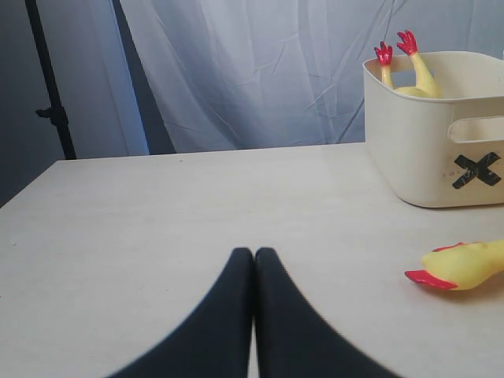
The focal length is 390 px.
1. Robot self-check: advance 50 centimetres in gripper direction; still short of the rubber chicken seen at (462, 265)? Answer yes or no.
no
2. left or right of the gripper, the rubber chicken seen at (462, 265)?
right
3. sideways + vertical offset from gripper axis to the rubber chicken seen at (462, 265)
right by 19.1 centimetres and down by 13.5 centimetres
